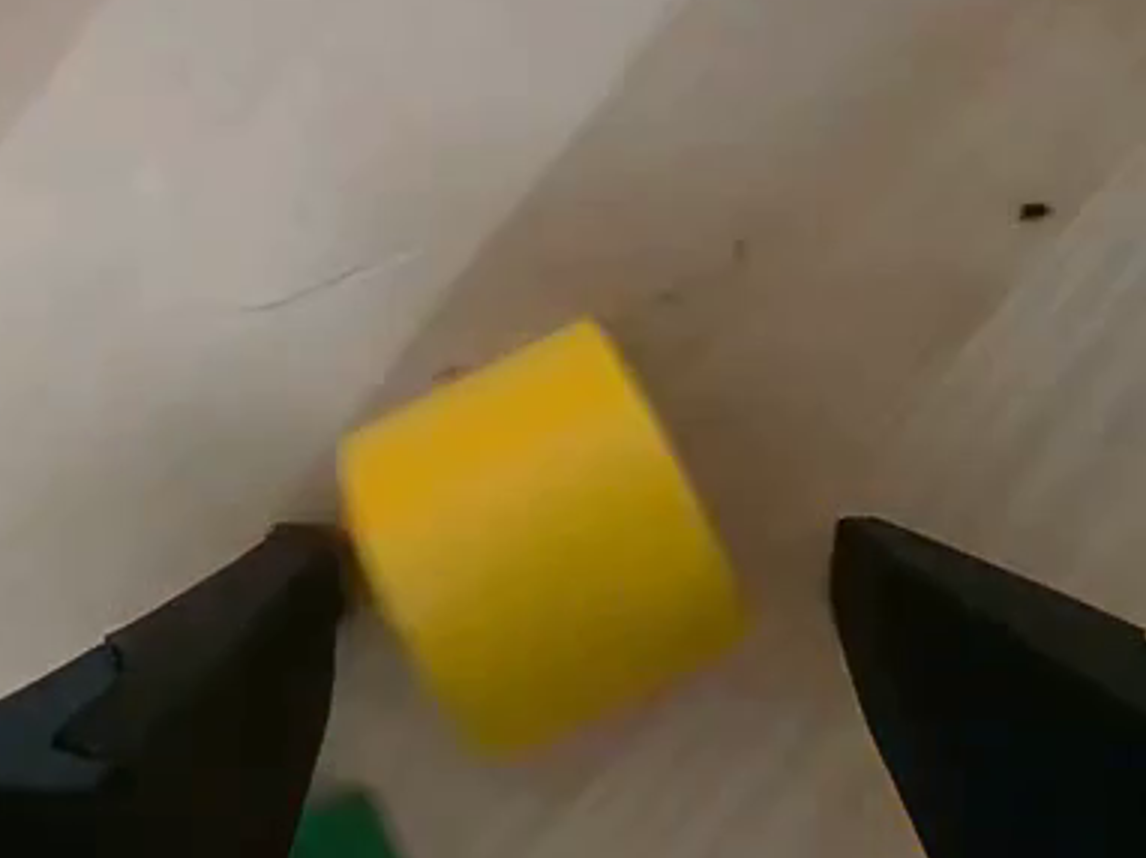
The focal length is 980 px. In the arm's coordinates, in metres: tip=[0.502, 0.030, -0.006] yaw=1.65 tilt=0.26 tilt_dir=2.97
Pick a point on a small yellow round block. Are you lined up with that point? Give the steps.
Small yellow round block: at (541, 577)
Going straight down, the gripper lands at: (578, 575)
Offset right in the image ≈ -0.007 m
Offset up in the image ≈ 0.007 m
Image right, in the arm's axes = (cos(yaw), sin(yaw)) = (cos(1.65), sin(1.65)) = (-0.079, 0.997)
Image up, in the arm's axes = (-sin(yaw), cos(yaw)) = (-0.997, -0.079)
Move = offset right × image right + offset up × image up = -0.007 × (-0.079, 0.997) + 0.007 × (-0.997, -0.079) = (-0.006, -0.008) m
New position = tip + move = (0.502, 0.030) + (-0.006, -0.008) = (0.496, 0.022) m
Length of the move = √((-0.006)² + (-0.008)²) = 0.010 m
Lined up (within 0.02 m)? 0.010 < 0.02, so yes
